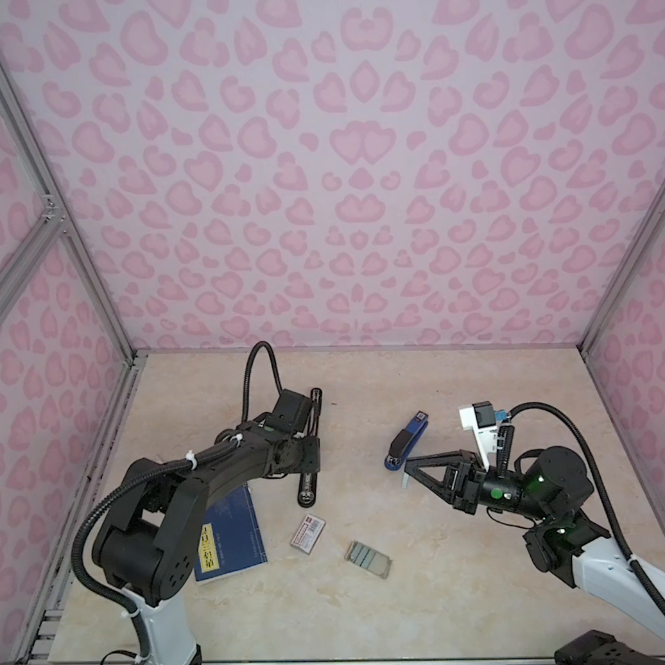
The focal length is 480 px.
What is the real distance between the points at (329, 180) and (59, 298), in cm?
59.7
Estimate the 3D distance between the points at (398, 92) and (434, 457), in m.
0.628
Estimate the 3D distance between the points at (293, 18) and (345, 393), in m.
0.722
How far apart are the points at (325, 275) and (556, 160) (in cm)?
50.9
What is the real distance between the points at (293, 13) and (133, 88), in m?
0.292
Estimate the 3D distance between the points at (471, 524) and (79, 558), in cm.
70.9
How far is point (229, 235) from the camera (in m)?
1.019
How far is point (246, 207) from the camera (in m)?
0.976
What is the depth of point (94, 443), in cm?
110.2
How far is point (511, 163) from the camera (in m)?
0.919
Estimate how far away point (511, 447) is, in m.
0.634
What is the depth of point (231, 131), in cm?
87.0
